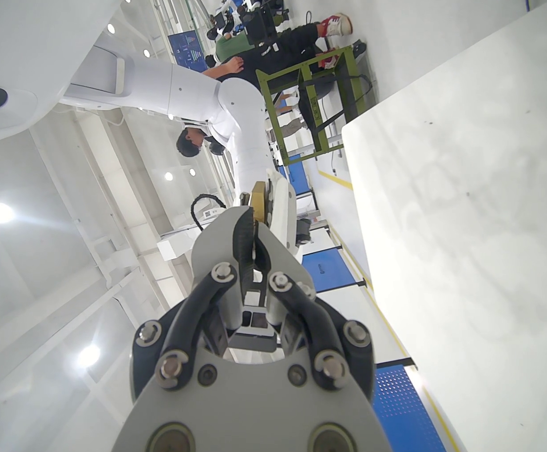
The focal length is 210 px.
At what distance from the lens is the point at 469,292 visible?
272mm

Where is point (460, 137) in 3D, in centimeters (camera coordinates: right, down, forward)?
(19.6, -9.3, 22.2)

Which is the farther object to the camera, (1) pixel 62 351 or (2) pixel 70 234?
(2) pixel 70 234

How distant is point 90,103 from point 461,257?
594 mm

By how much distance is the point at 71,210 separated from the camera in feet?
8.622

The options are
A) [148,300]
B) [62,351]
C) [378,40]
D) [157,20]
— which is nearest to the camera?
[378,40]

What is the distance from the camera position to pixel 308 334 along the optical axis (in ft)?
0.232

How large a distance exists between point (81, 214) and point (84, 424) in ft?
8.674

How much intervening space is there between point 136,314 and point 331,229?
14.435ft

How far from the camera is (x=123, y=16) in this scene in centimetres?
370.6

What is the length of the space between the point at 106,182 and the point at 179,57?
3301 mm

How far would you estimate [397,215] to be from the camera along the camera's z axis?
1.397 ft

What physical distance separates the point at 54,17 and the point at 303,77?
1705 mm

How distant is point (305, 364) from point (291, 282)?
0.099 feet

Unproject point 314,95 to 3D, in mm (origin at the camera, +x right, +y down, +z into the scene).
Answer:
(296, -934, 1522)

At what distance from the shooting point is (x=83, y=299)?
2.486 metres

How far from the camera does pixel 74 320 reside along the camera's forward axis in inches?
88.60

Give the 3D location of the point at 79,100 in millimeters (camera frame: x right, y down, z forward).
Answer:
(-310, -202, 299)

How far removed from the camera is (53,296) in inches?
85.64

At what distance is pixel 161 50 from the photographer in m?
4.496

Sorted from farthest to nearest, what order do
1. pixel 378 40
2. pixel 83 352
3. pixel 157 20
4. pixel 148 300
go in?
1. pixel 157 20
2. pixel 148 300
3. pixel 83 352
4. pixel 378 40

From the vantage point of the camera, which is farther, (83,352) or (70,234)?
(70,234)

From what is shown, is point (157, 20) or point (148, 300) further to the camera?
point (157, 20)
